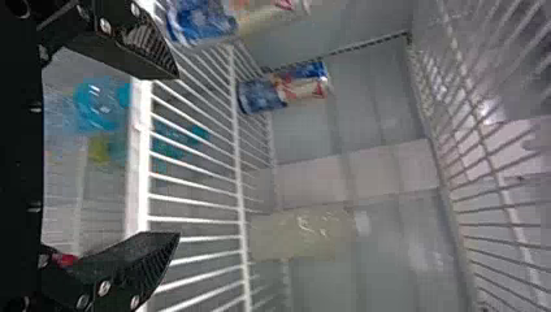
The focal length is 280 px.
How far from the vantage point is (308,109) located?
0.556m

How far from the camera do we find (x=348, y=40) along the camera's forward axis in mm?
505

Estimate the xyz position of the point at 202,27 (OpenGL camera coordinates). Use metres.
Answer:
(-0.073, 0.119, -0.262)

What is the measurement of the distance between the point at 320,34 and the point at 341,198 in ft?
0.929

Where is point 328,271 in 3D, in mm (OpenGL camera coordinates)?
(82, -197, -477)

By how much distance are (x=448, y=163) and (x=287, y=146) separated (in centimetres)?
27.3

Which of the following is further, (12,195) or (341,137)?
(341,137)

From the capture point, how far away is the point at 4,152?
7.5 cm

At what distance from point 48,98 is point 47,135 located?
0.153 ft

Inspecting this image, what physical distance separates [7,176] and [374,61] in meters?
0.555

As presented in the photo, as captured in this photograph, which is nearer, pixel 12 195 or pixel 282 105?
pixel 12 195

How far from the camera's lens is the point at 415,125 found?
48.8 cm

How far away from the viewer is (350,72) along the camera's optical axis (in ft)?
1.785

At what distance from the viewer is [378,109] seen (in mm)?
514

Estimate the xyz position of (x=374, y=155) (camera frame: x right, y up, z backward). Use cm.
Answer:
(16.3, -0.1, -48.5)

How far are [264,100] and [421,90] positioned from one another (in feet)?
0.914

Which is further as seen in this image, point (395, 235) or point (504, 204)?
point (395, 235)

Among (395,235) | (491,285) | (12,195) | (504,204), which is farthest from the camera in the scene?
(395,235)

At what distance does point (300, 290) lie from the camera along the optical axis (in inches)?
18.96

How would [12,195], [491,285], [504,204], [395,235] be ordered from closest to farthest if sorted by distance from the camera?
[12,195] < [504,204] < [491,285] < [395,235]

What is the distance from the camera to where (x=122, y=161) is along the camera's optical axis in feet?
1.517

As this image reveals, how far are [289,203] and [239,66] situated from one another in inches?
9.93

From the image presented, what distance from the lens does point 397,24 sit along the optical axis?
0.471 m
